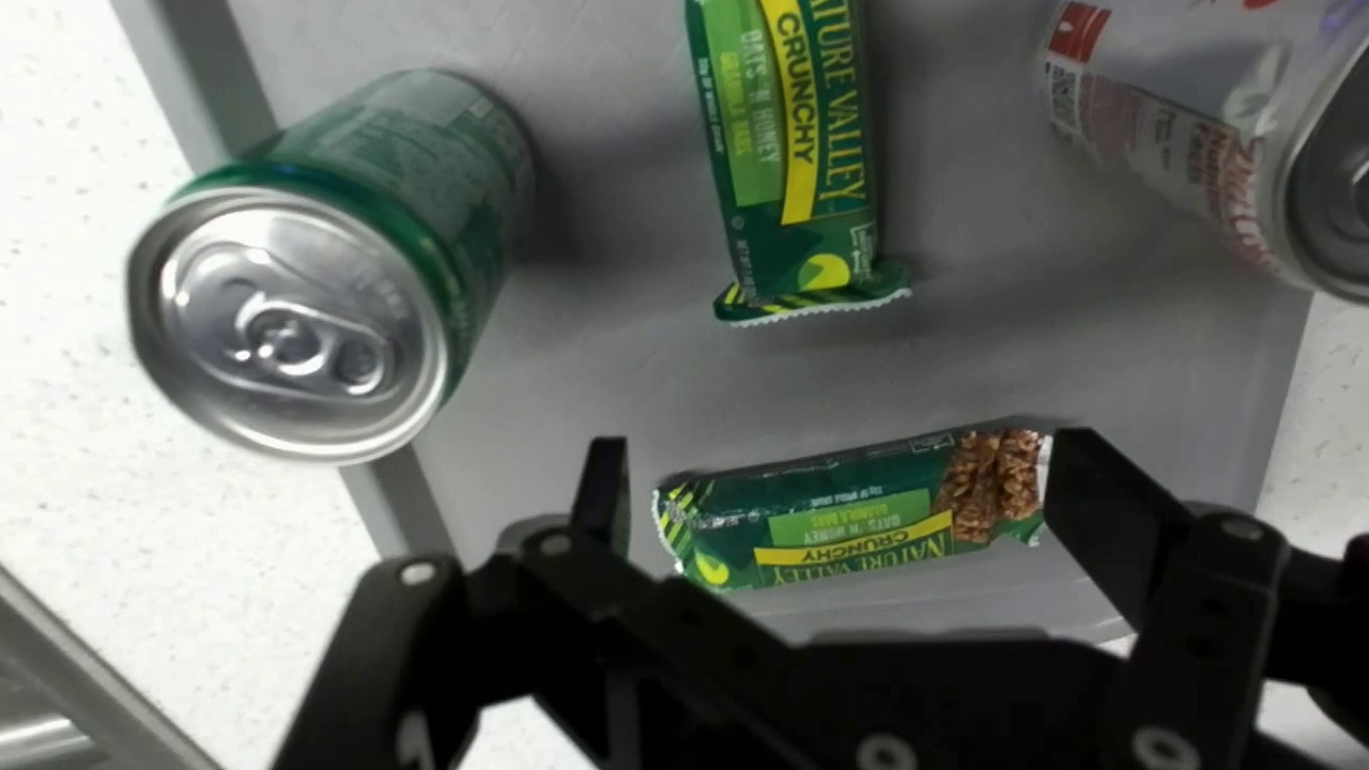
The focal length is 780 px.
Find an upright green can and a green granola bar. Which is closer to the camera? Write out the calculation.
Upright green can: at (333, 258), depth ~ 12.9 cm
Green granola bar: at (814, 524), depth ~ 25.7 cm
Compare the depths: 12.9 < 25.7
Closer to the camera: upright green can
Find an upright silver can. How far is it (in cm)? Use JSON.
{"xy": [1208, 128], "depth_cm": 13.2}
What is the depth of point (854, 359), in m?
0.256
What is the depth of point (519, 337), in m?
0.253
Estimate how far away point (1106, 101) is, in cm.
16.7
